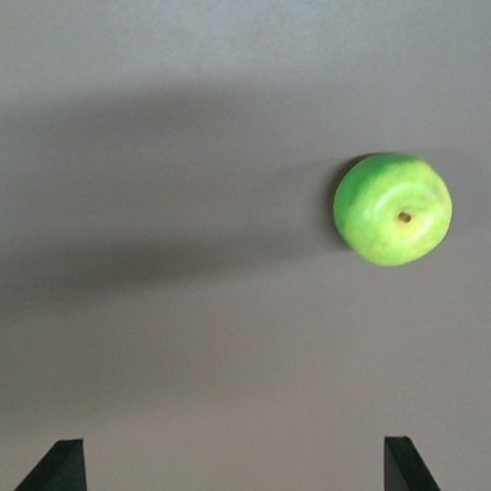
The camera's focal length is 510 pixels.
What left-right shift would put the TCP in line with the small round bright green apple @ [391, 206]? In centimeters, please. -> right 9.6
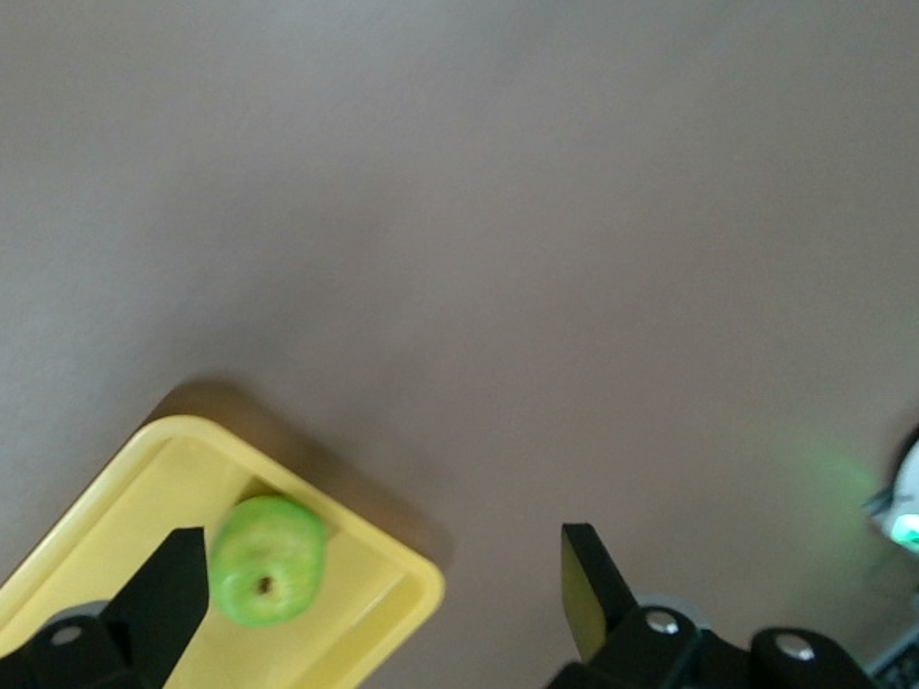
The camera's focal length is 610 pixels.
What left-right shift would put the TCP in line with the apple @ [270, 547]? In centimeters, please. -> left 8.3
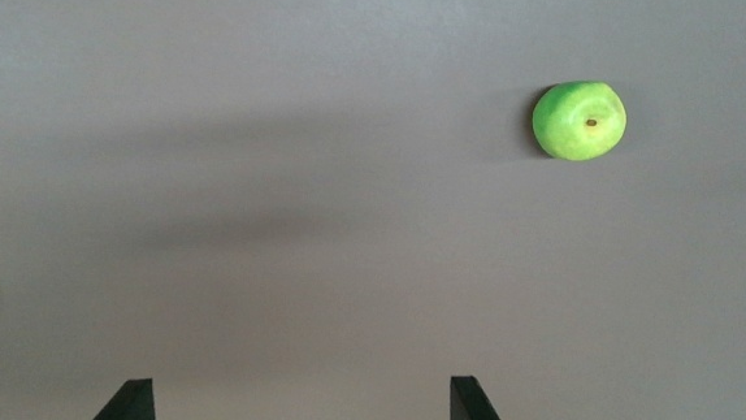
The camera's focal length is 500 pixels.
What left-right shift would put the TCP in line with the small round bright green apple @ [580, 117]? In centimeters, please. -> right 24.4
